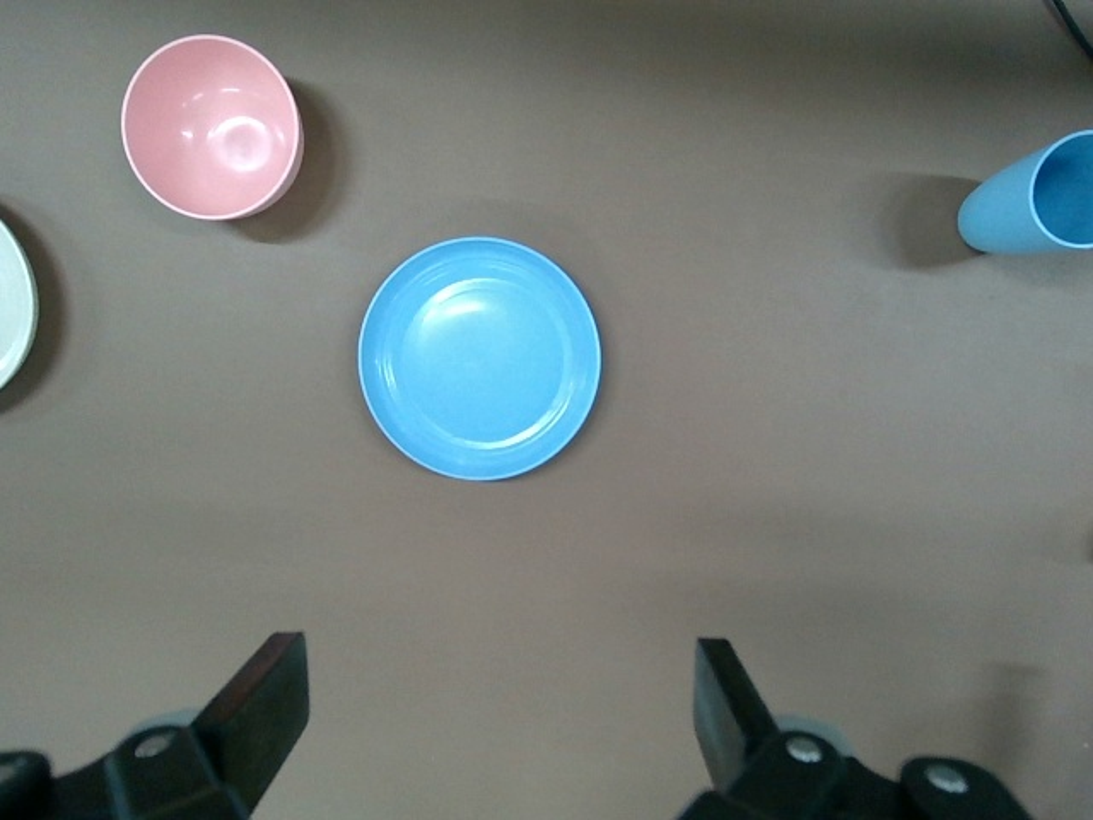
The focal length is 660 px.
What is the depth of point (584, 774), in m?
0.603
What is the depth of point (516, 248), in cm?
53.8
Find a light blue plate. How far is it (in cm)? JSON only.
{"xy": [480, 357], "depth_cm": 56.0}
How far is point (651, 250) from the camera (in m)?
0.555
